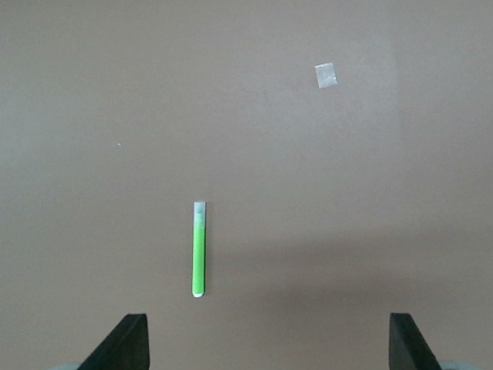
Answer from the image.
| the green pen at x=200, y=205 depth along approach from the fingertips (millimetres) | 396 |
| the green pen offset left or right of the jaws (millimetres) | 121 to the left |
